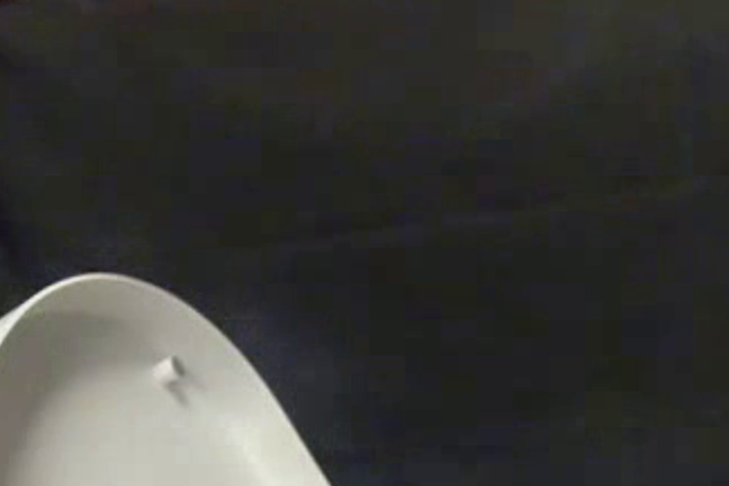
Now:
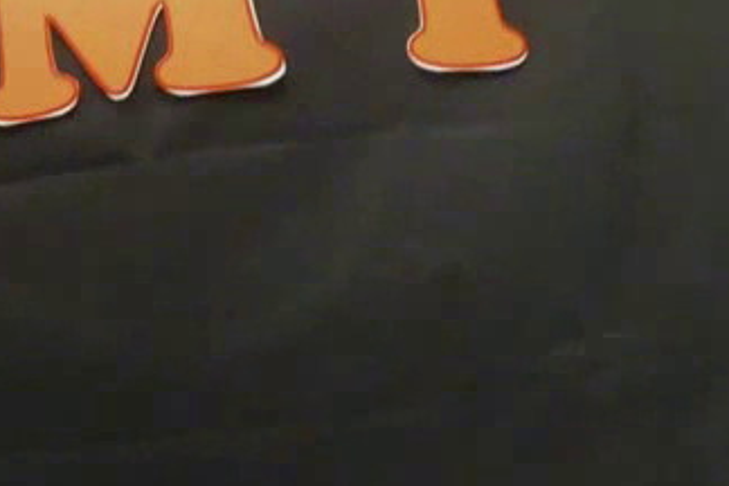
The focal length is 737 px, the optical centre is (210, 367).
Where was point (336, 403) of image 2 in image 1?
[598, 189]
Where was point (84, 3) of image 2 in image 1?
out of view
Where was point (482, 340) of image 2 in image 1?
out of view
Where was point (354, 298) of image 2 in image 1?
[607, 77]
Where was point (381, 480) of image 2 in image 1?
[644, 272]
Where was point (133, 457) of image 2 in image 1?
[389, 253]
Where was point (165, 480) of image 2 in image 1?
[424, 277]
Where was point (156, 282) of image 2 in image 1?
[403, 63]
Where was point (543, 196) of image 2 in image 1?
out of view
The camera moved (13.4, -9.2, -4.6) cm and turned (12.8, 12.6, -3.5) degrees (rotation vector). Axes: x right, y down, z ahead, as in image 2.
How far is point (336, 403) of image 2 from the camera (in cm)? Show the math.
Match in image 1: (598, 189)
Lens distortion: too large to triangulate
Depth: about 98.6 cm
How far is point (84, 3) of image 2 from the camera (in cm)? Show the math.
Match in image 1: out of view, so can't triangulate
Depth: about 86.9 cm
